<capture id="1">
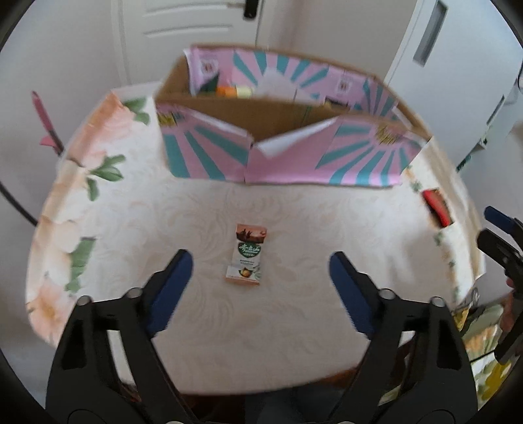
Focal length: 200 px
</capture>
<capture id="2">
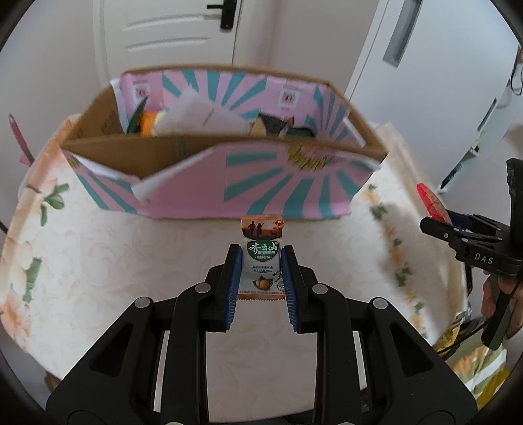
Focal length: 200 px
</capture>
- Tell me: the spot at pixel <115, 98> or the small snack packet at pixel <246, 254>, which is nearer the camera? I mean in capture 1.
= small snack packet at pixel <246, 254>
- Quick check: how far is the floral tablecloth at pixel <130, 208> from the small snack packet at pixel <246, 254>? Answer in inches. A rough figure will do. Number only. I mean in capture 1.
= 5
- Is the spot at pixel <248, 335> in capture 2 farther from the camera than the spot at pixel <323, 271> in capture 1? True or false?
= False
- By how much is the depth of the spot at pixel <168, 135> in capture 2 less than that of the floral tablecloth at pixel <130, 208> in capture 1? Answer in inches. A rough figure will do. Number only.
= 2
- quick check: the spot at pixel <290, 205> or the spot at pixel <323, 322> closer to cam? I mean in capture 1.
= spot at pixel <323, 322>
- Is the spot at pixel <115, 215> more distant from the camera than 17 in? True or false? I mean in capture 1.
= False
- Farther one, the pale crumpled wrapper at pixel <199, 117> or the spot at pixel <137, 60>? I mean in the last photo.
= spot at pixel <137, 60>
